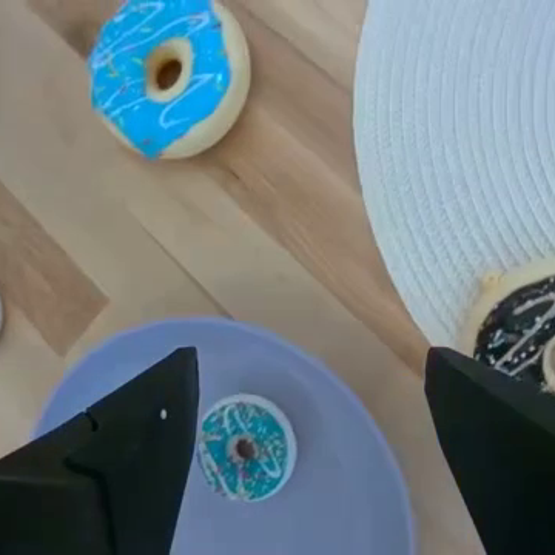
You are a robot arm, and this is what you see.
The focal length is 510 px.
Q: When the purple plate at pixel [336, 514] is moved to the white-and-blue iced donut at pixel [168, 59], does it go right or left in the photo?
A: Left.
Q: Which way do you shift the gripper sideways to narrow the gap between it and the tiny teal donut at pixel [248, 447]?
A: Left.
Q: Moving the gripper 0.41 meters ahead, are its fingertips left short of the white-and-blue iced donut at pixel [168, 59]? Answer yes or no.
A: No.
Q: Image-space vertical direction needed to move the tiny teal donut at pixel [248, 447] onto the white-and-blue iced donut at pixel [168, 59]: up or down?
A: Up.
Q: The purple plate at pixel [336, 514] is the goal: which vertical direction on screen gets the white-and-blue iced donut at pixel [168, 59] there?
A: Down.
